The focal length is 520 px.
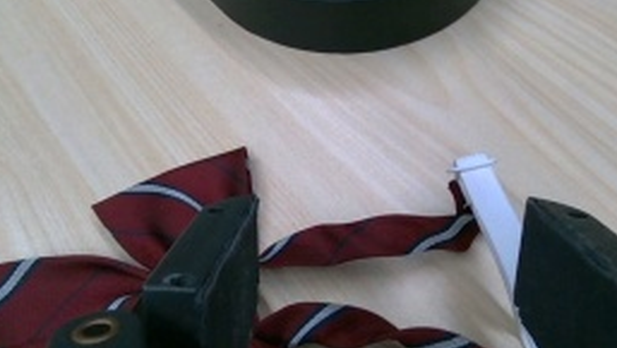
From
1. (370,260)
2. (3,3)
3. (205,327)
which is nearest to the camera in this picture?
(205,327)

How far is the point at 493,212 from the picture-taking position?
0.500 feet

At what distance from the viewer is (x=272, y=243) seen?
180 millimetres

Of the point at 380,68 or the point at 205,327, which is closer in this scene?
the point at 205,327

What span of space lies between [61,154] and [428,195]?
0.146 metres

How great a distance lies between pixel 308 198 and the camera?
0.644ft

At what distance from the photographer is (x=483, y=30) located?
23.2 centimetres

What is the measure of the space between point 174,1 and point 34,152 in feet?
0.311

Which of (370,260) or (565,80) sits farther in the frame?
(565,80)

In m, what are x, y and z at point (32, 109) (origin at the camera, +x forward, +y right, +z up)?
(0.228, -0.116, 0.027)

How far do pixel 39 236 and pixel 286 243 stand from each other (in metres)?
0.095

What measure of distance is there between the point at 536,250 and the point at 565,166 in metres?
0.119

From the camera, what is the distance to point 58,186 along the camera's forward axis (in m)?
0.208

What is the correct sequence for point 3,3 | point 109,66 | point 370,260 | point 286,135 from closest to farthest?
point 370,260, point 286,135, point 109,66, point 3,3

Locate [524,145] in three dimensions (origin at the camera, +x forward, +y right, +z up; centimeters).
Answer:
(20.0, 8.5, 1.1)

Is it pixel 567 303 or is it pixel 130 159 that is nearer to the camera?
pixel 567 303

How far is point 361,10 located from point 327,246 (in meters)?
0.097

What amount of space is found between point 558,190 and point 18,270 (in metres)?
0.196

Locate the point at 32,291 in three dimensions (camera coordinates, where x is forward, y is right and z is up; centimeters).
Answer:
(18.2, -9.4, -4.0)

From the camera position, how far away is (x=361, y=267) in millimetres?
181

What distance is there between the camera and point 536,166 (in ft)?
0.640

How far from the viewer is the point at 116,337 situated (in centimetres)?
6.5

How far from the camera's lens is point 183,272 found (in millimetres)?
73
